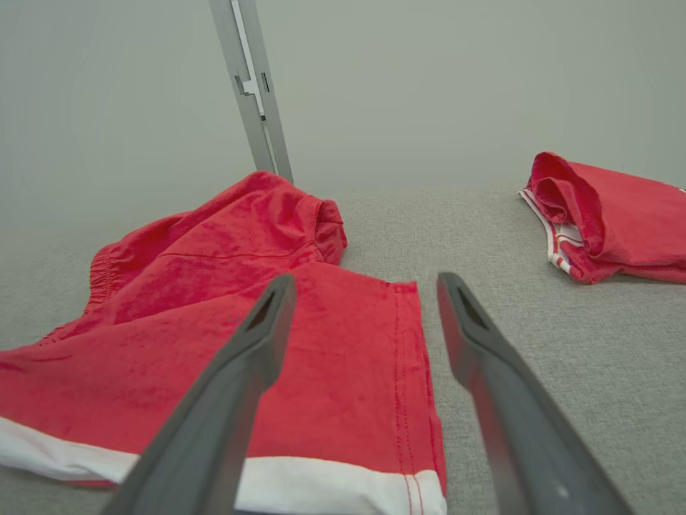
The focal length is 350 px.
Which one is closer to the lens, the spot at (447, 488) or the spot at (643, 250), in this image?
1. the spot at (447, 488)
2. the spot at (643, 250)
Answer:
1
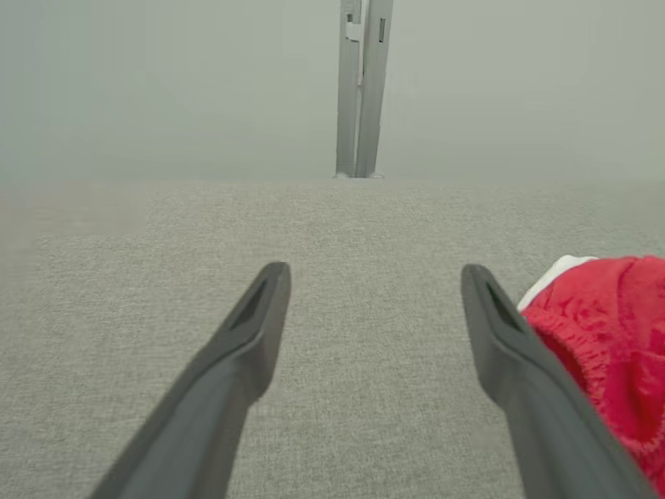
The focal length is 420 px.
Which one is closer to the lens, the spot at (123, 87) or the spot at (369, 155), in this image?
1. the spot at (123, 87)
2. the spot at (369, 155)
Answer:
1
